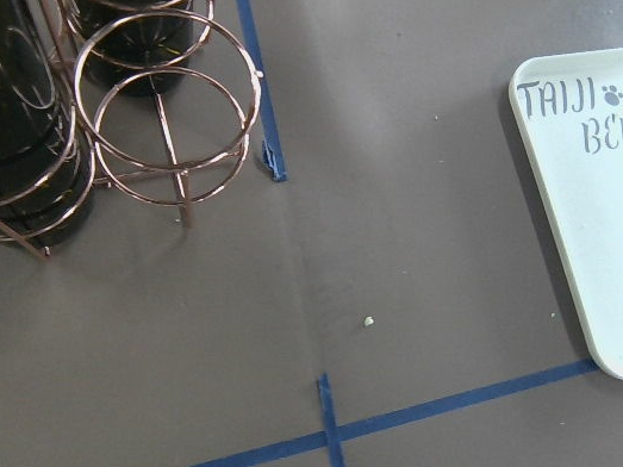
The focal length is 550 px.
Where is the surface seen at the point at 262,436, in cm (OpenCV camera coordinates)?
(-3.1, 12.9, 35.0)

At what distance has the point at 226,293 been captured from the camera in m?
0.37

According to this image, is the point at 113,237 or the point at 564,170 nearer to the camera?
the point at 113,237

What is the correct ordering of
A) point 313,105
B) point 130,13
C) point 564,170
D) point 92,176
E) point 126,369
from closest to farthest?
point 130,13 → point 92,176 → point 126,369 → point 313,105 → point 564,170

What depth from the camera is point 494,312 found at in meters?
0.41

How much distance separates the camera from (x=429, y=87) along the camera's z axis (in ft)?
1.45

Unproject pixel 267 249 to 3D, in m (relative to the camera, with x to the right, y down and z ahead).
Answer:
(-0.030, 0.011, 0.380)

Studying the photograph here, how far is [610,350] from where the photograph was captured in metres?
0.42

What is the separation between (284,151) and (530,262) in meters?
0.21

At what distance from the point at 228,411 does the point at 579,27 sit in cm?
43.9

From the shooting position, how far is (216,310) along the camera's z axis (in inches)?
14.27

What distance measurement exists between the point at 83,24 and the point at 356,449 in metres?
0.31

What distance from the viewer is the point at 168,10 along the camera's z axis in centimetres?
28.9

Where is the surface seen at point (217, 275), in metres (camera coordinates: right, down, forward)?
(-0.062, 0.028, 0.368)

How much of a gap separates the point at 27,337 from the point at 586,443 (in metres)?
0.39

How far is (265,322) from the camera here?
0.37 meters

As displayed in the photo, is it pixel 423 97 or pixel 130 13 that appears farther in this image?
pixel 423 97

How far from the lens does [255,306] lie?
36.9 centimetres

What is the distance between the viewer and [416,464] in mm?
368

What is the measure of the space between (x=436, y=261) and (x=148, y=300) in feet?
0.67

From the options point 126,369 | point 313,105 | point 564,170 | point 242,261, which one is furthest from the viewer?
point 564,170

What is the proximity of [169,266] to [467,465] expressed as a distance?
242 mm

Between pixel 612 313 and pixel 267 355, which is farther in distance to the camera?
pixel 612 313
